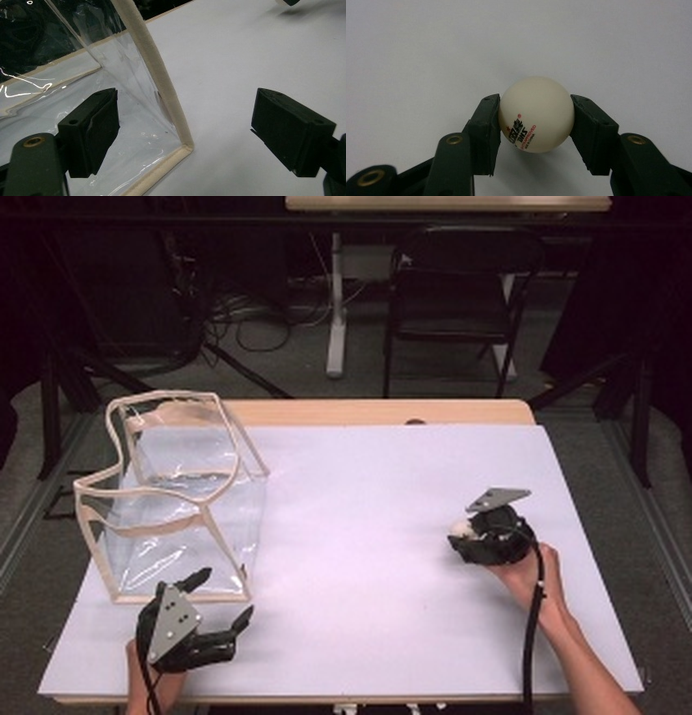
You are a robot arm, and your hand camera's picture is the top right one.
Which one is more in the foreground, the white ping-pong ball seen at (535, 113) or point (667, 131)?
The white ping-pong ball seen at (535, 113)
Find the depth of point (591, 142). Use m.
Approx. 0.070 metres
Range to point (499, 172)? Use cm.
Approx. 11.7 centimetres
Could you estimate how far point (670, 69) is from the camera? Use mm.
Approx. 163 millimetres
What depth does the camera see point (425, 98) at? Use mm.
Approx. 133 millimetres
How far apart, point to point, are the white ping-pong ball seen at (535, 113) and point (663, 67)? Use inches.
Approx. 6.4 inches
